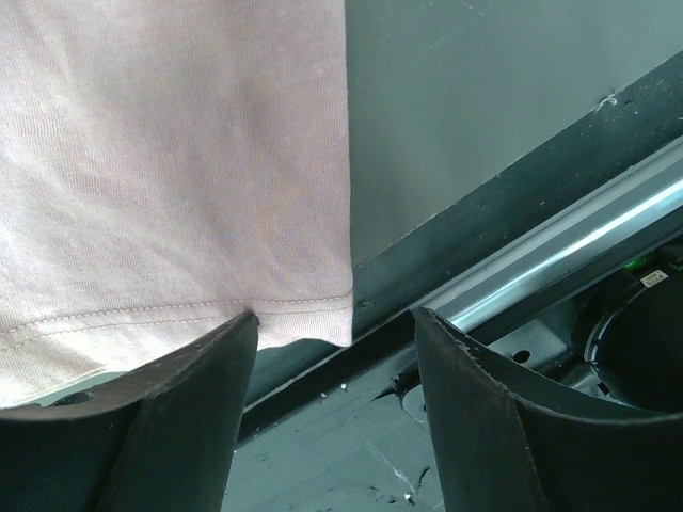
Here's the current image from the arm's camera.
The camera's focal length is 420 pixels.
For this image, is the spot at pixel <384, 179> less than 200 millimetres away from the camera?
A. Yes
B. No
A
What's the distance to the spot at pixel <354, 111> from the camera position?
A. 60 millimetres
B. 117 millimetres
B
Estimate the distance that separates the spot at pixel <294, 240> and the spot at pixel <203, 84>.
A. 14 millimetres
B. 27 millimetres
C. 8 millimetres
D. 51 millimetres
D
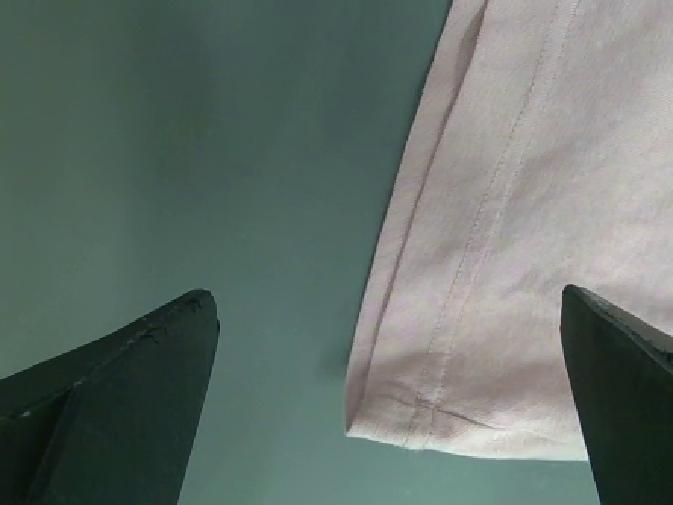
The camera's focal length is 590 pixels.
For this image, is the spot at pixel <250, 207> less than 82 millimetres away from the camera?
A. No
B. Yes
A
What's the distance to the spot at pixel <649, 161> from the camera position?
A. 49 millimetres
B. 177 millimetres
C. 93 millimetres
B
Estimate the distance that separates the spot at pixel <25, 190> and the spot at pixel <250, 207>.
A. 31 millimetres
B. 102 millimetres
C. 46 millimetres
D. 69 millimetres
D
